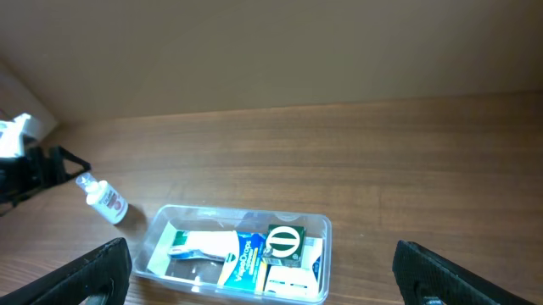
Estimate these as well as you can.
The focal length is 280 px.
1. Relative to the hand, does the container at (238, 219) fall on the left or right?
Left.
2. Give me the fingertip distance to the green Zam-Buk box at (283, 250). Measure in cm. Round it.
37 cm.
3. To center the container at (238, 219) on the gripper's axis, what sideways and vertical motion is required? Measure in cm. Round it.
6 cm to the left, then 25 cm down.
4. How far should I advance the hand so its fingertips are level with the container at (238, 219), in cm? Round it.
33 cm.
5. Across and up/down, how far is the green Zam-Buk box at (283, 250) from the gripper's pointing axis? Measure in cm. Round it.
2 cm to the right, then 25 cm down.
